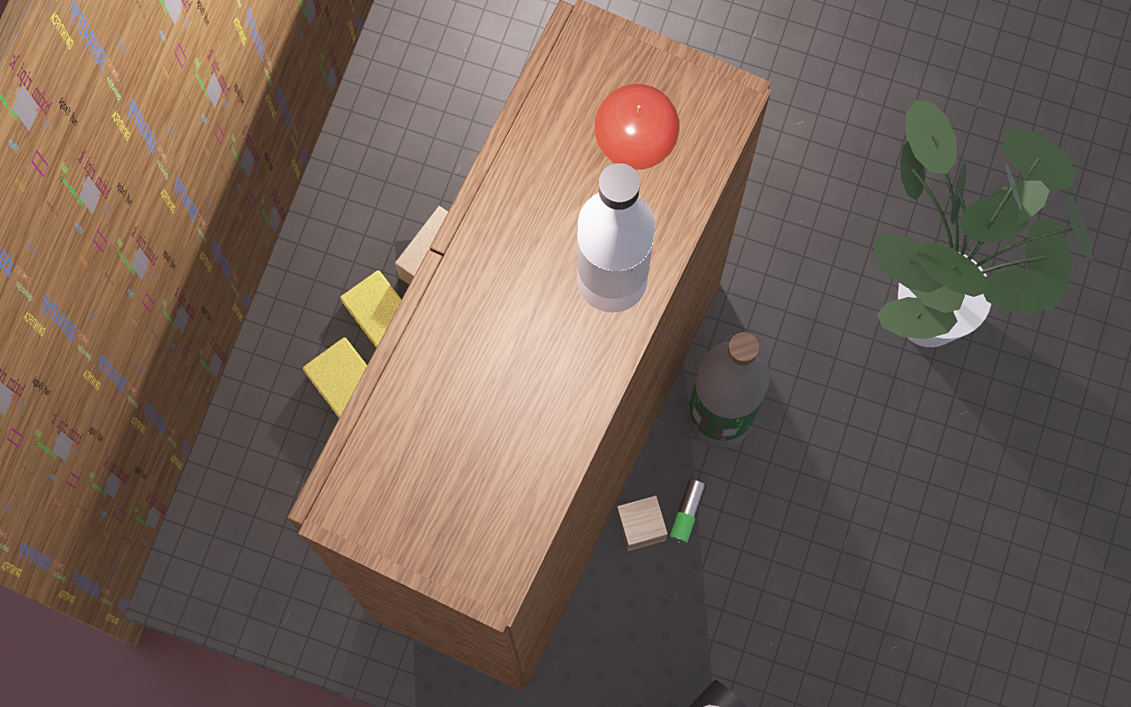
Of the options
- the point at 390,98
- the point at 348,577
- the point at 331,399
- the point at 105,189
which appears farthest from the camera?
the point at 390,98

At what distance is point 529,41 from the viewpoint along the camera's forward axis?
2.223 metres

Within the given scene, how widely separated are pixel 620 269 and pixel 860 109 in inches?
34.42

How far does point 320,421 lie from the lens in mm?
2098

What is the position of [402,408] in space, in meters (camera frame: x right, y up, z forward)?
(-0.136, -0.046, 1.509)

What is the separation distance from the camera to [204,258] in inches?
92.98

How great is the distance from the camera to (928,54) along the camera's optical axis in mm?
2217

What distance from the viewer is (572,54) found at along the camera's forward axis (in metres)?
1.593

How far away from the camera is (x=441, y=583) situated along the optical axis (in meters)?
1.471

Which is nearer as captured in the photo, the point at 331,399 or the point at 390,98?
the point at 331,399

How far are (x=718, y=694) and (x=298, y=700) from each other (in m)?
0.979

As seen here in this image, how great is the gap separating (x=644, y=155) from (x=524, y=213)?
118 mm

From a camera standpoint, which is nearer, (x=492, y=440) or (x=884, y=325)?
(x=492, y=440)

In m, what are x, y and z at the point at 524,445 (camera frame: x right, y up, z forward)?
(-0.034, -0.077, 1.501)

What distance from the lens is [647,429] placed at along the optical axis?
2027 millimetres

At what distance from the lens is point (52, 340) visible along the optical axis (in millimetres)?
1931

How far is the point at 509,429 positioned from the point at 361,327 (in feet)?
2.089
